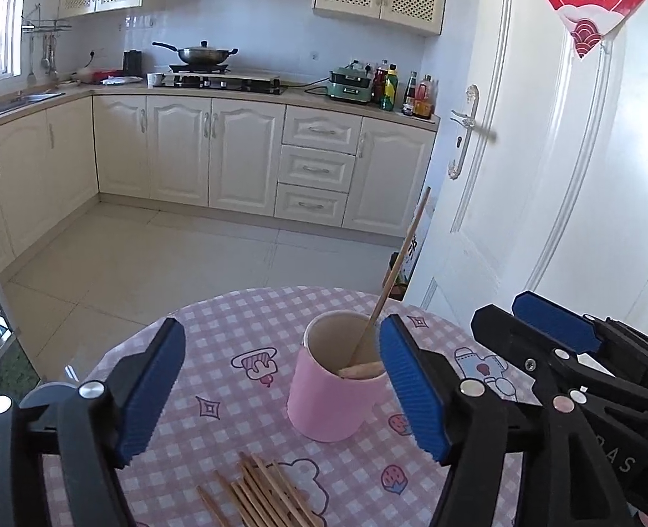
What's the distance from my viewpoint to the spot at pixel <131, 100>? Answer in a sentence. I'd say 1.55 meters.
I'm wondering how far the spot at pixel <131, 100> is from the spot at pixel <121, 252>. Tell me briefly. roughly 0.88 meters
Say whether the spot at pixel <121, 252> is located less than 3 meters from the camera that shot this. Yep.
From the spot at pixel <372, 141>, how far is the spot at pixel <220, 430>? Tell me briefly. Close to 1.67 meters.
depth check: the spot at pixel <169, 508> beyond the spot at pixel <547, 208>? Nope.
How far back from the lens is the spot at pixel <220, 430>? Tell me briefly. Estimated at 0.29 meters.
